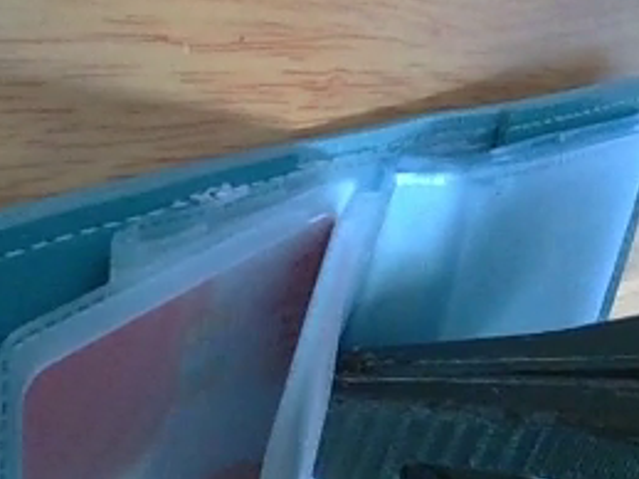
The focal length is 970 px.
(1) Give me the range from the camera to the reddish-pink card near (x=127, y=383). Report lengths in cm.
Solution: 10.3cm
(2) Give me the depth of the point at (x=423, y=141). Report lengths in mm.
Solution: 138mm
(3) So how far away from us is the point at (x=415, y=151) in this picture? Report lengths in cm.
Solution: 13.7cm
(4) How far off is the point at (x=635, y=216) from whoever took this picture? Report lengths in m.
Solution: 0.179m
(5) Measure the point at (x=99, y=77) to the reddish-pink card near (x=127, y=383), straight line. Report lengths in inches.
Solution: 1.3in
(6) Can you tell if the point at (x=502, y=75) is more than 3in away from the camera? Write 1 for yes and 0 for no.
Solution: 1
